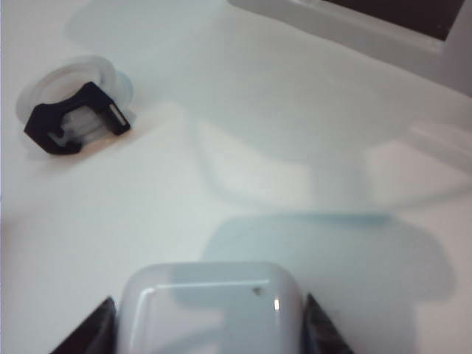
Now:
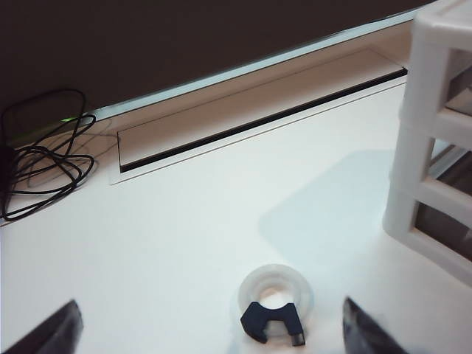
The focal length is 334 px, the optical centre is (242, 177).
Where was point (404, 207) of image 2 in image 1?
out of view
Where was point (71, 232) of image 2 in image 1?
out of view
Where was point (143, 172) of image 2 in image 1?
out of view
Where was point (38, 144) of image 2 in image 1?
out of view
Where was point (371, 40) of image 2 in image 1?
out of view
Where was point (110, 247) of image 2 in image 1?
out of view
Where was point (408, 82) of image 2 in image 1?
out of view
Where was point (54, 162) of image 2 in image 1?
out of view
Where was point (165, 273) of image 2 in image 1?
out of view
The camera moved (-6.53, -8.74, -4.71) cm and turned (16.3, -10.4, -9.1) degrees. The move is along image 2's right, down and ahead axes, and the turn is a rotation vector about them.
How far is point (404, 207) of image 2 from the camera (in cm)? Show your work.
Same point in image 1: out of view, so can't triangulate
Estimated depth ≈ 23.0 cm
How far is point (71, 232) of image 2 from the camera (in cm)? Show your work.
Same point in image 1: out of view, so can't triangulate
Estimated depth ≈ 31.7 cm
